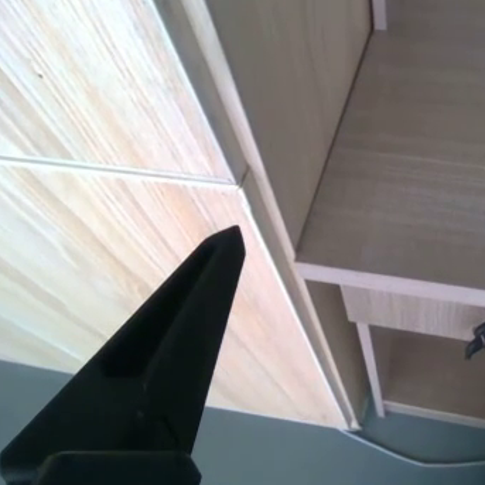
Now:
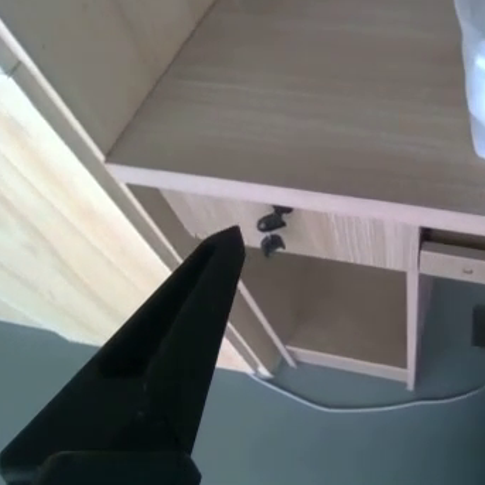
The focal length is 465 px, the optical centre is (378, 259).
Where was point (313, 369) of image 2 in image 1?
[402, 419]
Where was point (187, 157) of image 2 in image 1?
[396, 255]
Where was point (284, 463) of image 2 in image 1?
out of view
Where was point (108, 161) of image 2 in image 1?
[298, 260]
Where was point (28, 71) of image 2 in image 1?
[253, 174]
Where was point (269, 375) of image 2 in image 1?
[357, 427]
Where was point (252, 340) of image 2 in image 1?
[352, 398]
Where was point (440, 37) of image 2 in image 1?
out of view
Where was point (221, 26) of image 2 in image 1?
[382, 79]
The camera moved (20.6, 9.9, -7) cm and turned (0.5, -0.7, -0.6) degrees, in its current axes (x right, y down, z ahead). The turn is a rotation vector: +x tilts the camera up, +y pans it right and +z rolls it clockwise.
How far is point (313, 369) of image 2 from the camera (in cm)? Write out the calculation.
In image 1: (402, 419)
Lens distortion: small
Without the rotation = (402, 419) rotated by (-0.5, 0.7, 0.6) degrees = (406, 424)
Disparity in x = 406 - 313 = 93 px
Pixels from centre = 406 - 378 = 28 px
Depth = (focal length * move right - pixels from centre * move ahead) / disparity = (465 * 20.6 - 28 * (-7)) / 93 = (9579 - (-196)) / 93 = 9775 / 93 = 105.1 cm
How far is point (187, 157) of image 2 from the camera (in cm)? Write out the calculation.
In image 1: (396, 255)
Lens distortion: small
Without the rotation = (396, 255) rotated by (-0.5, 0.7, 0.6) degrees = (402, 259)
Disparity in x = 402 - 187 = 215 px
Pixels from centre = 402 - 378 = 24 px
Depth = (focal length * move right - pixels from centre * move ahead) / disparity = (465 * 20.6 - 24 * (-7)) / 215 = (9579 - (-168)) / 215 = 9747 / 215 = 45.3 cm
